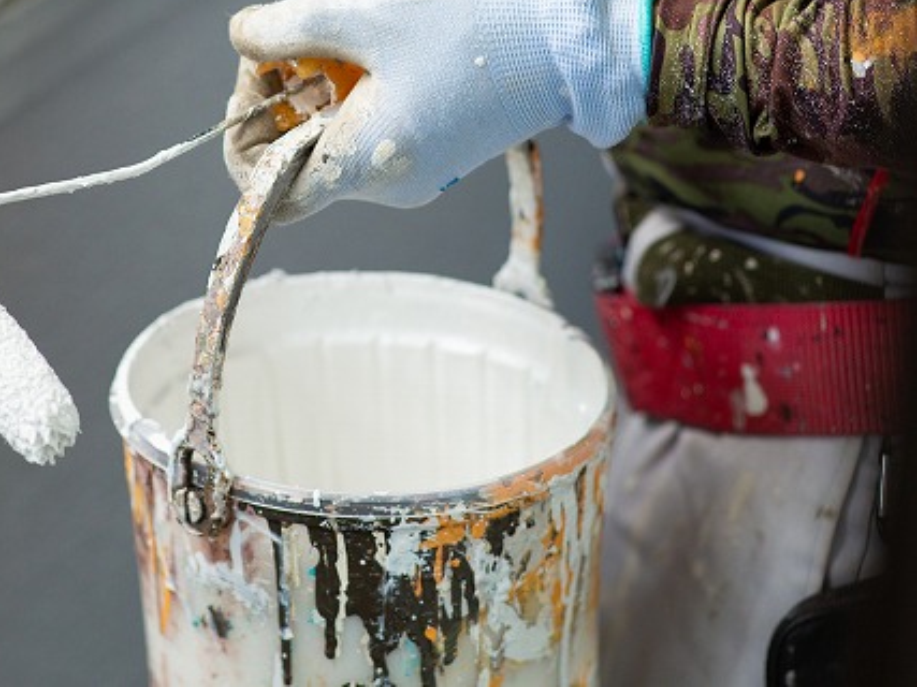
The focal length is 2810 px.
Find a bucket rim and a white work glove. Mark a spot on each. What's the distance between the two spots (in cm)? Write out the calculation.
Bucket rim: at (374, 503), depth: about 116.6 cm
White work glove: at (447, 76), depth: about 119.2 cm
Offset across the image: about 18.1 cm
Depth offset = 119.2 - 116.6 = 2.6 cm
Distance = sqrt(offset across the image^2 + depth offset^2) = sqrt(18.1^2 + 2.6^2) = 18.3 cm
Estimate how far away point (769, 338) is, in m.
1.349
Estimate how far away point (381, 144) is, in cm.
119.1
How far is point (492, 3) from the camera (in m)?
1.206
